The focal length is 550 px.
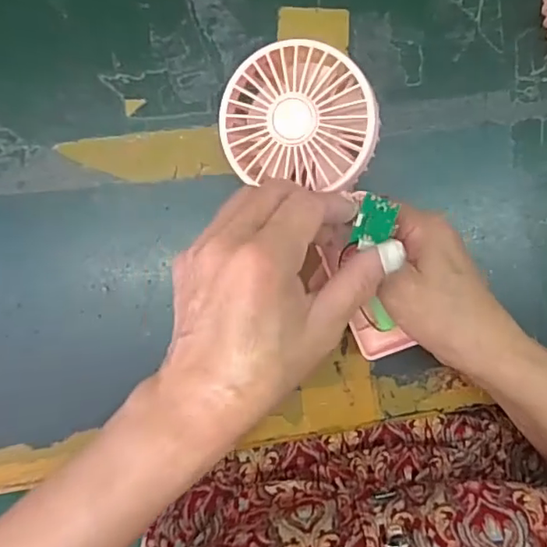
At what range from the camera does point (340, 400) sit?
35.2 centimetres

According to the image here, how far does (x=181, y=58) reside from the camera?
1.144 ft

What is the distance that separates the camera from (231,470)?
37.2 centimetres

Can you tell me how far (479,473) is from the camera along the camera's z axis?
0.34 meters

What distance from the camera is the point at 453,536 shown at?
248mm

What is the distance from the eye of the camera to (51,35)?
352mm

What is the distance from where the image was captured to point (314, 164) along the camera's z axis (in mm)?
295

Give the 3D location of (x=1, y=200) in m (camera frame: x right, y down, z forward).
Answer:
(-0.151, -0.045, 0.360)

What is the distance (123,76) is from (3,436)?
0.735 ft

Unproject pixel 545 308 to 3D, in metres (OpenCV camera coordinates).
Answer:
(0.183, 0.023, 0.338)

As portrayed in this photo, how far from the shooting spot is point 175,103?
351 millimetres

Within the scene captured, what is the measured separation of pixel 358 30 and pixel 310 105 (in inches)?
3.50

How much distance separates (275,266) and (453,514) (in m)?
0.15

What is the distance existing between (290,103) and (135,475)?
0.628 feet

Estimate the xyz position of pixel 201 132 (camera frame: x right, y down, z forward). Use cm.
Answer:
(-4.0, -8.9, 35.1)

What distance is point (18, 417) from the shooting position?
0.37 metres

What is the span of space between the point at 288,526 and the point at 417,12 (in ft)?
1.01

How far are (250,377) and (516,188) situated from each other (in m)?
0.22
